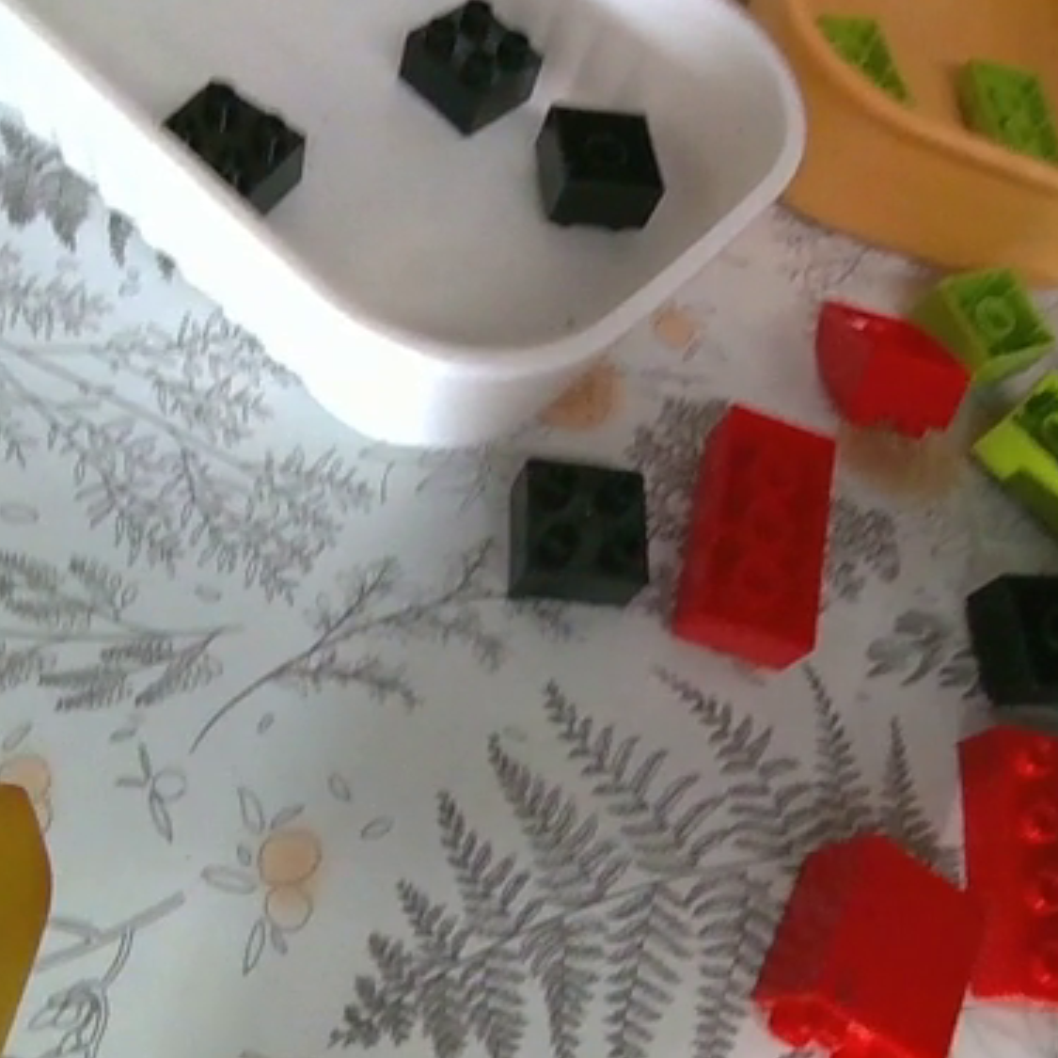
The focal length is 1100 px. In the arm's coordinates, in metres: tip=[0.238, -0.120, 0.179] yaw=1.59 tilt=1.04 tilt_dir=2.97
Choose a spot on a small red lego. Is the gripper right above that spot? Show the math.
Small red lego: at (870, 963)
Going straight down, the gripper lands at: (345, 994)
Offset right in the image ≈ 0.105 m
Offset up in the image ≈ 0.005 m
Image right, in the arm's axes = (cos(yaw), sin(yaw)) = (cos(1.59), sin(1.59)) = (-0.019, 1.000)
Image up, in the arm's axes = (-sin(yaw), cos(yaw)) = (-1.000, -0.019)
Move = offset right × image right + offset up × image up = 0.105 × (-0.019, 1.000) + 0.005 × (-1.000, -0.019) = (-0.007, 0.105) m
Target = tip + move = (0.238, -0.120) + (-0.007, 0.105) = (0.231, -0.015) m
Length of the move = √((-0.007)² + 0.105²) = 0.105 m
Lined up (within 0.02 m)? 0.105 ≥ 0.02, so no
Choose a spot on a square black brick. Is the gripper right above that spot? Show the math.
Square black brick: at (235, 136)
Going straight down, the gripper lands at: (345, 994)
Offset right in the image ≈ -0.053 m
Offset up in the image ≈ 0.203 m
Image right, in the arm's axes = (cos(yaw), sin(yaw)) = (cos(1.59), sin(1.59)) = (-0.019, 1.000)
Image up, in the arm's axes = (-sin(yaw), cos(yaw)) = (-1.000, -0.019)
Move = offset right × image right + offset up × image up = -0.053 × (-0.019, 1.000) + 0.203 × (-1.000, -0.019) = (-0.202, -0.057) m
Target = tip + move = (0.238, -0.120) + (-0.202, -0.057) = (0.036, -0.177) m
Length of the move = √((-0.202)² + (-0.057)²) = 0.210 m
Lined up (within 0.02 m)? 0.210 ≥ 0.02, so no
